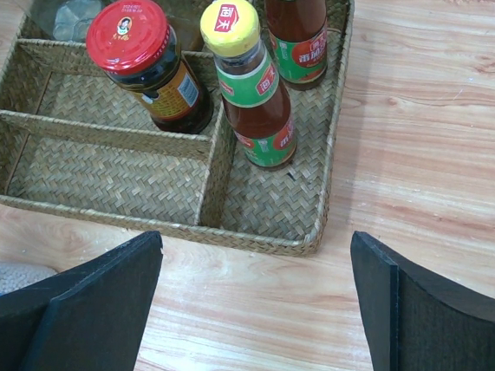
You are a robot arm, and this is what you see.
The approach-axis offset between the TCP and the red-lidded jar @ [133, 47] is 17.7 centimetres.
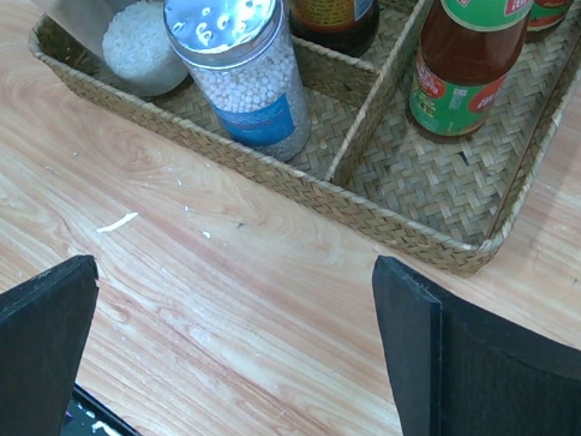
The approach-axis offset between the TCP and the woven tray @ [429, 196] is 14.7 centimetres.
